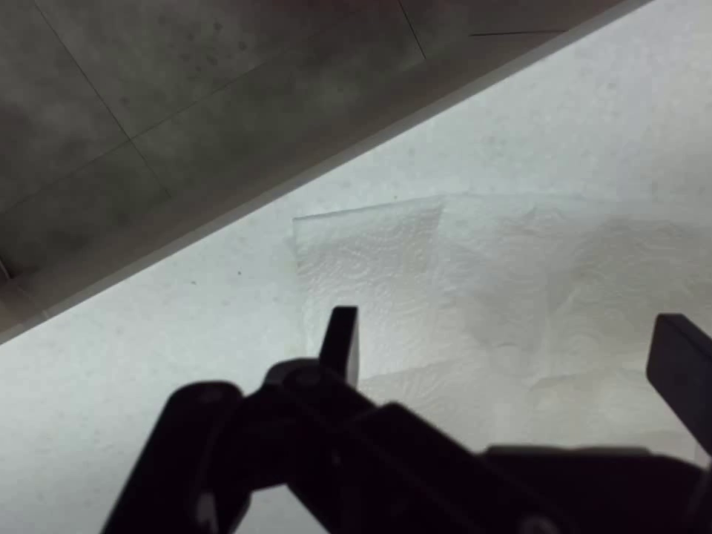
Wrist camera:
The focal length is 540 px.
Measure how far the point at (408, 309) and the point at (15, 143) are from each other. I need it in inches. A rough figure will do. 46
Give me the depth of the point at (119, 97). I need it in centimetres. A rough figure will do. 112
